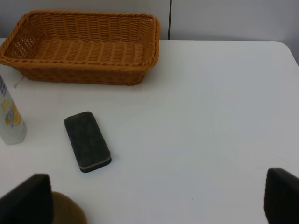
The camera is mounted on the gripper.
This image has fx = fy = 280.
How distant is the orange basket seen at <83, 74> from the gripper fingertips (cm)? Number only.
44.6

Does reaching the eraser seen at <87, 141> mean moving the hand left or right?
left

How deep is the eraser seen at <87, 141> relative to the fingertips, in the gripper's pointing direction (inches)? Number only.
11.7

